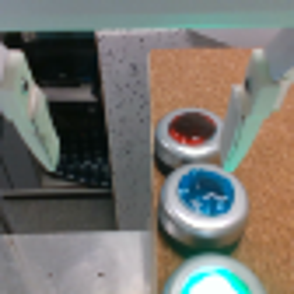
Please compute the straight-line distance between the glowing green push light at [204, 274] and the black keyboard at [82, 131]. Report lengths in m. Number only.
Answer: 1.929
